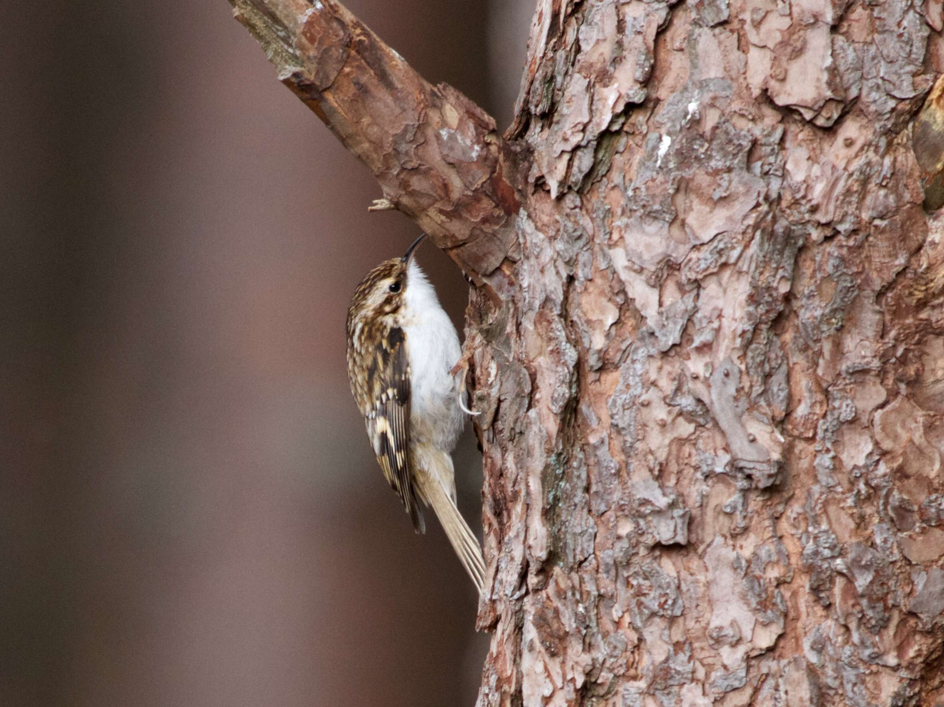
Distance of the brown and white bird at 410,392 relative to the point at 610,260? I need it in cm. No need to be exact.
17 centimeters.
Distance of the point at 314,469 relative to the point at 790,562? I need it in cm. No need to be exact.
19 centimeters.
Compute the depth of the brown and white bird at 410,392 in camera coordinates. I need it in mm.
440 millimeters.
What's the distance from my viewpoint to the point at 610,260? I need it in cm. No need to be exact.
28 centimeters.
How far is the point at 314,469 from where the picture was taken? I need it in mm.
421 millimeters.
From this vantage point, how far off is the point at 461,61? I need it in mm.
451 millimeters.
